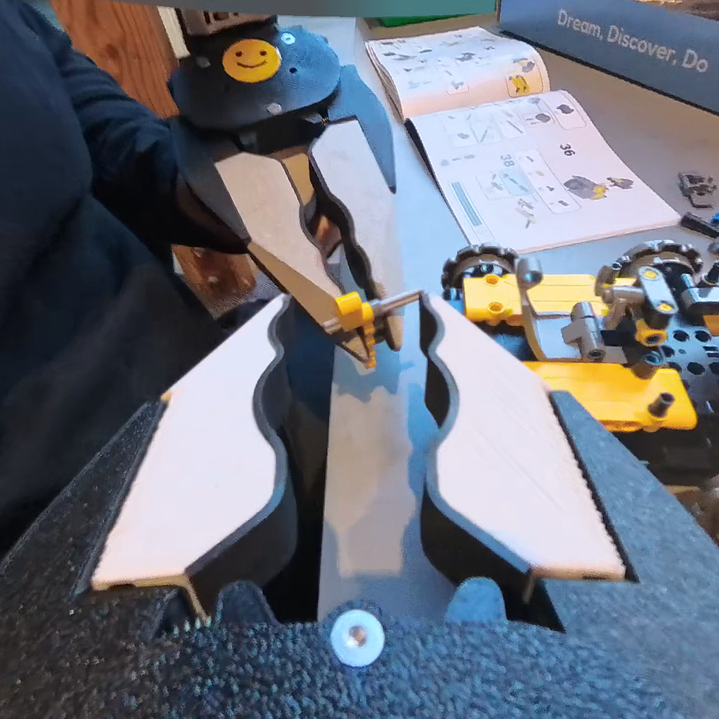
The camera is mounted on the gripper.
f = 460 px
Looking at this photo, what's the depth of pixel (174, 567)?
about 64mm
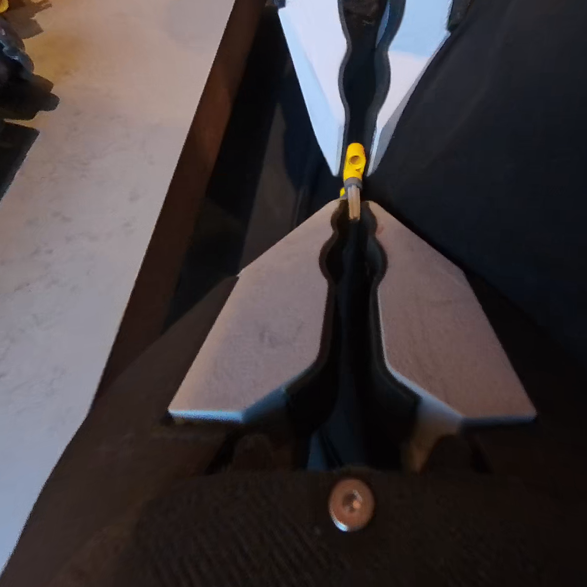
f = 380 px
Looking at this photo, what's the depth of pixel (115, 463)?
about 67mm
